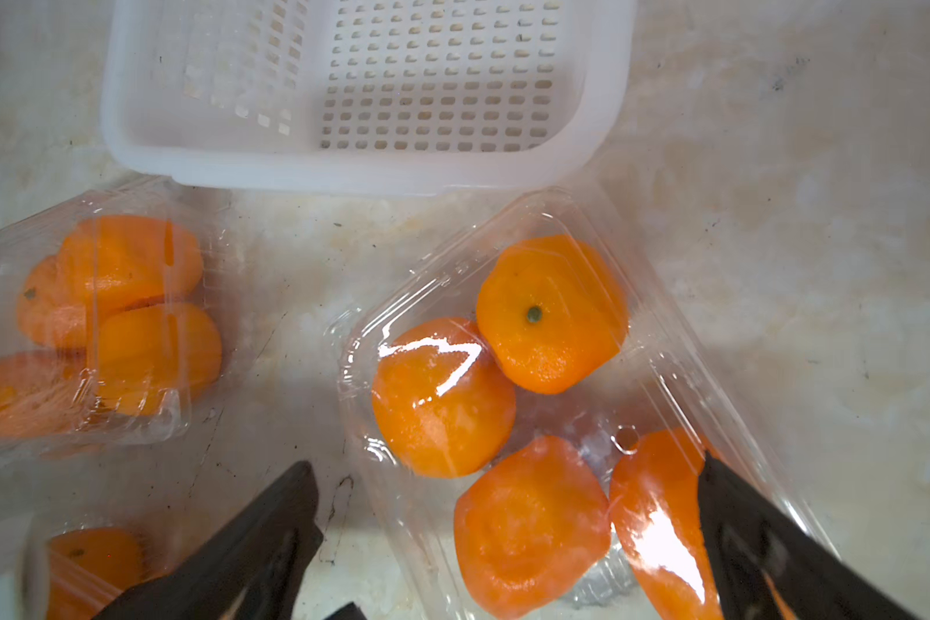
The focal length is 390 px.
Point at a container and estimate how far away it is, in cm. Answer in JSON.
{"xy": [655, 390], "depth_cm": 21.9}
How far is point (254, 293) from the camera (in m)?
0.30
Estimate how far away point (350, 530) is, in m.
0.26
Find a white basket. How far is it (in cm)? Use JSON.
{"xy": [402, 58], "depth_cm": 28.5}
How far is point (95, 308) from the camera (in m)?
0.26
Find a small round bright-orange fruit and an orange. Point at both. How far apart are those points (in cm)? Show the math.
Small round bright-orange fruit: pixel (445, 397), depth ≈ 19.0 cm
Orange: pixel (553, 318), depth ≈ 18.5 cm
Gap across the image ≈ 6.3 cm
Depth gap = 19.0 - 18.5 = 0.5 cm
Straight-line distance = √(gap across the image² + depth gap²) = √(6.3² + 0.5²) = 6.3 cm
